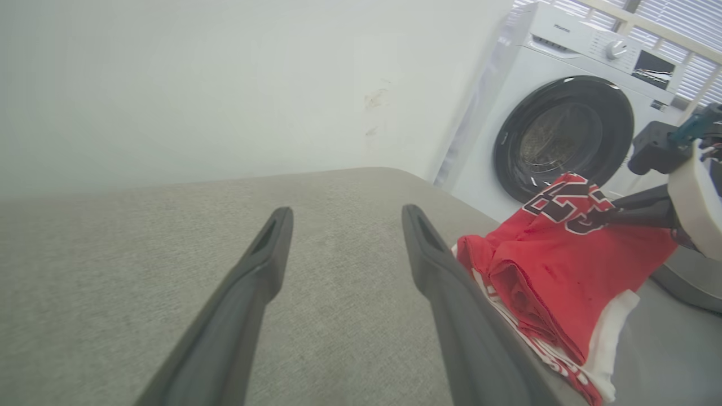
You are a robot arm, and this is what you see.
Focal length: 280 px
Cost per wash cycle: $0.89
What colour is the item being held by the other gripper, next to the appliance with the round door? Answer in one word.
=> Red
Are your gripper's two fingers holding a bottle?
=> No, they're empty.
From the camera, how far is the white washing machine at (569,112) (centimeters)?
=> 105.3
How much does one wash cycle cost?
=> $0.89
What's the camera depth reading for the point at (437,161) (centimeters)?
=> 117.9
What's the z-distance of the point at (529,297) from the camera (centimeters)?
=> 27.1
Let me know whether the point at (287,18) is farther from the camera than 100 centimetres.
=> no
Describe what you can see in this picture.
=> Your open gripper fingers point over a plain grey surface, while another robot arm on the right holds a piece of red and white clothing in front of a white washing machine.
